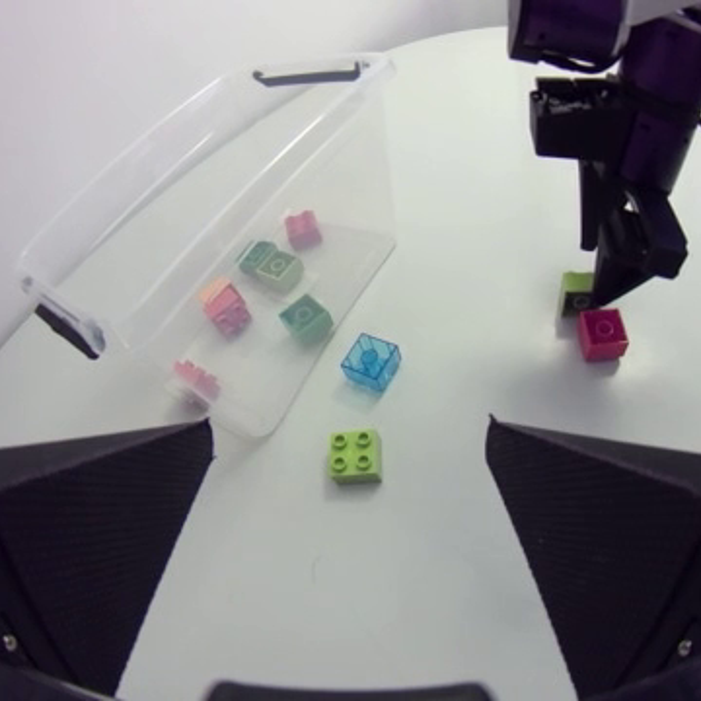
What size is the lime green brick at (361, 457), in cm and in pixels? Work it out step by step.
Physical size ≈ 3.3 cm
Edge pixels: (330, 457), (380, 457)
Size in pixels = 380 − 330 = 50 px
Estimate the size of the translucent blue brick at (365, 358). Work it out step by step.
Physical size ≈ 3.8 cm
Edge pixels: (348, 350), (394, 373)
Size in pixels = √((394 − 348)² + (373 − 350)²) = 51 px
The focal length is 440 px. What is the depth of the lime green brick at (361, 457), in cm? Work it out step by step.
Depth = focal length × physical size ÷ size in pixels = 440 × 3.3 ÷ 50 = 29.0 cm
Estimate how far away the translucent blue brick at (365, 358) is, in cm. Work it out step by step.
Depth = focal length × physical size ÷ size in pixels = 440 × 3.8 ÷ 51 = 32.8 cm
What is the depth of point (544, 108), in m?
0.210
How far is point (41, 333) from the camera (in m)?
0.506
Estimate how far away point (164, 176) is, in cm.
34.6
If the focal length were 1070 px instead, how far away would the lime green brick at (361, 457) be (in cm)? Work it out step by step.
Depth = focal length × physical size ÷ size in pixels = 1070 × 3.3 ÷ 50 = 70.6 cm
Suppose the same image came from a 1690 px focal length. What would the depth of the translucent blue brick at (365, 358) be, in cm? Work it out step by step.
Depth = focal length × physical size ÷ size in pixels = 1690 × 3.8 ÷ 51 = 125.9 cm
